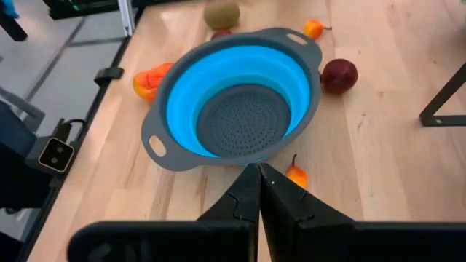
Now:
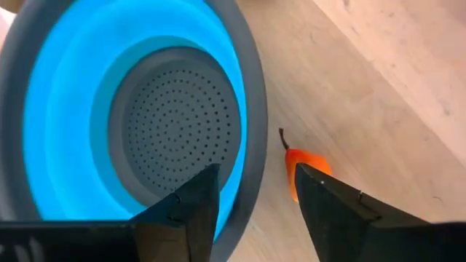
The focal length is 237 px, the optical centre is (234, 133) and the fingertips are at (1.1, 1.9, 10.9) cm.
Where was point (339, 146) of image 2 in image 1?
[316, 178]
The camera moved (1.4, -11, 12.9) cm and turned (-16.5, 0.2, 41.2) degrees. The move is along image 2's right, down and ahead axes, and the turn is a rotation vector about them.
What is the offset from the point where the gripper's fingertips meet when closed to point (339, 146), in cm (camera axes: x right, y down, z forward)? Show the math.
Match in image 1: (316, 178)
Lens distortion: small
Without the rotation = (316, 178) rotated by (16.5, -0.2, -41.2) degrees = (303, 49)
Parallax in y = 49 - 146 = -97 px
Pixels from centre = 49 - 133 = -84 px
Depth = (focal length * move down - pixels from centre * move ahead) / parallax = (237 * (-11) - (-84) * 12.9) / (-97) = (-2607 - (-1083.6)) / (-97) = -1523.4 / (-97) = 15.7 cm
Right of the camera = (x - centre x) * depth / focal length = (339 - 234) * 15.7 / 237 = 7.0 cm
Down from the camera = (y - centre y) * depth / focal length = (146 - 133) * 15.7 / 237 = 0.9 cm
From the fingertips = (right, down, depth) - fingertips = (7.0, 0.9, 15.7) - (1.1, 1.9, 10.9) = (5.9, -1.0, 4.8) cm
Would closing now pinch that exact spot? no
